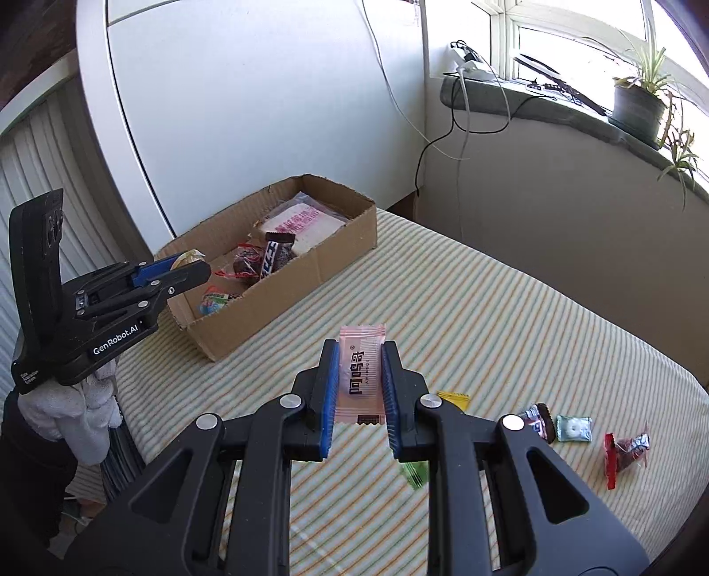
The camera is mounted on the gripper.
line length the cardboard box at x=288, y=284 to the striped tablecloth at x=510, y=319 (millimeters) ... 234
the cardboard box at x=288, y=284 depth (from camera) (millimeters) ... 268
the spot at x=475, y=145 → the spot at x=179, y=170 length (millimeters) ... 576
